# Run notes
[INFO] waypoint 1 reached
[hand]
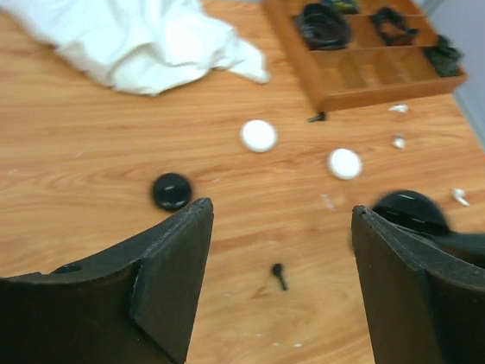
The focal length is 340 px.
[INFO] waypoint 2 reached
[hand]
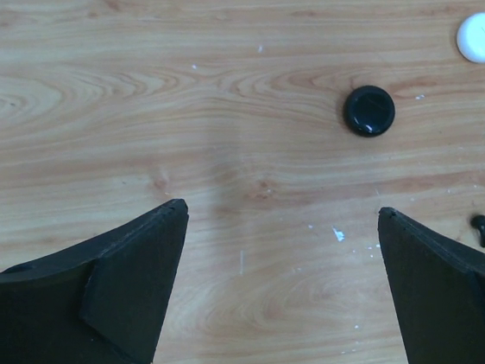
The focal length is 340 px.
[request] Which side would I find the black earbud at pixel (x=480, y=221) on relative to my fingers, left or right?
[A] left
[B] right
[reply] B
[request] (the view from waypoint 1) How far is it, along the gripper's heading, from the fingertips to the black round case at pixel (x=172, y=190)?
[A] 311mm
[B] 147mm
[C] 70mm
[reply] B
